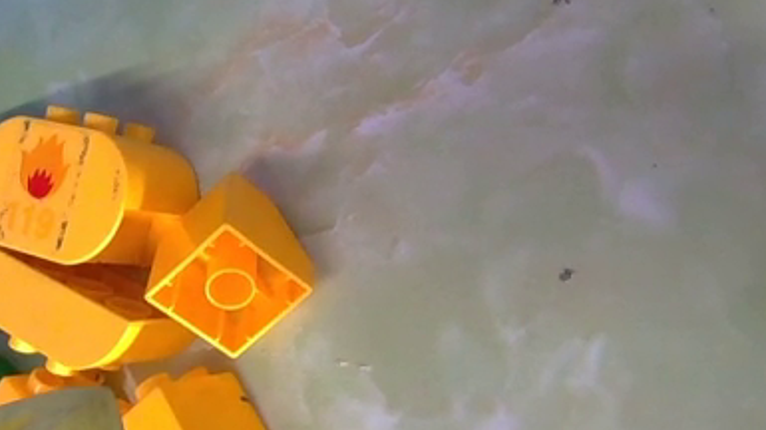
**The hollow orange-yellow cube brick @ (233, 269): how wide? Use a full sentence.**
The hollow orange-yellow cube brick @ (233, 269) is approximately 3.9 centimeters in width.

